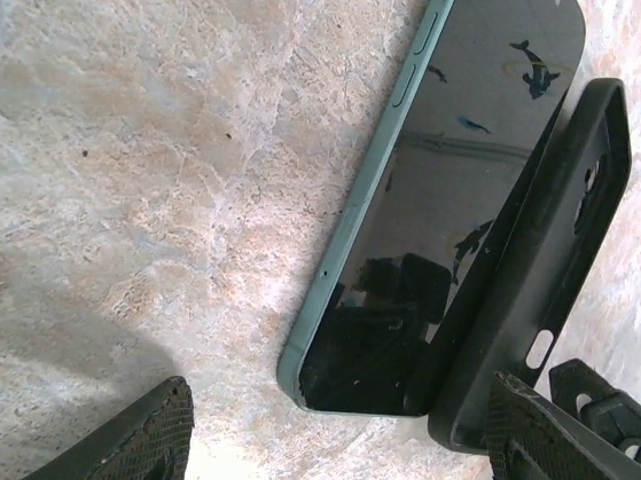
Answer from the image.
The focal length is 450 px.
Okay, the spot at (546, 339) versus the spot at (225, 325): which one's closer to the camera?

the spot at (225, 325)

Depth check: which is nearer the camera, the spot at (178, 159) or the spot at (369, 301)?

the spot at (178, 159)

The spot at (393, 16) is how far from the camera (m)? Roughly is fine.

0.11 metres

camera to the spot at (524, 86) distance pls
Give it in m. Roughly is fine.

0.14 metres

